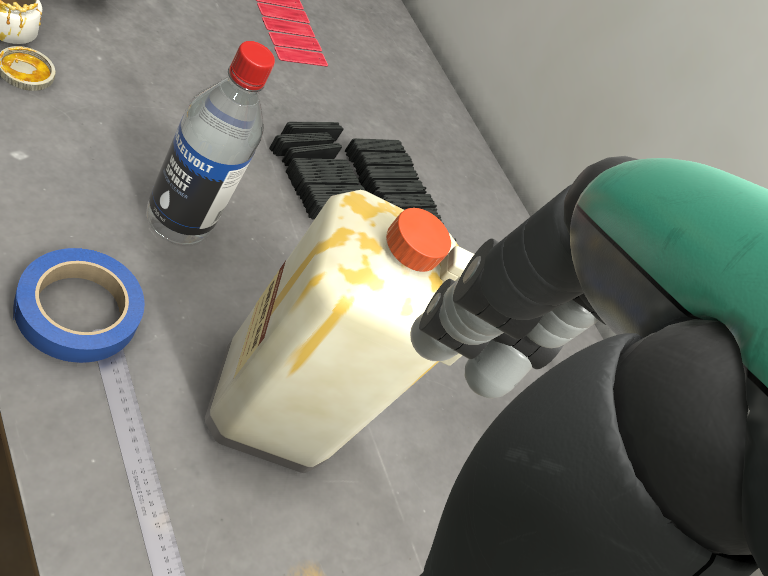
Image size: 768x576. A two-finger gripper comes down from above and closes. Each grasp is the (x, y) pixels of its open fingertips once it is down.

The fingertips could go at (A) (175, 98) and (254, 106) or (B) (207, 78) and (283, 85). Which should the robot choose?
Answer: B

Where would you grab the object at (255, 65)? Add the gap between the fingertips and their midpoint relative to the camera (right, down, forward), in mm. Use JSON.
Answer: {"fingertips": [[217, 64], [274, 94]], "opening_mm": 57, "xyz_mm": [-126, -191, 675]}

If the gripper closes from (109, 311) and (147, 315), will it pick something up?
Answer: Yes

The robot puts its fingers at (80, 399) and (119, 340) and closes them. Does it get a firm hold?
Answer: No

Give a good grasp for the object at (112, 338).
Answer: [[105, 316], [148, 329]]

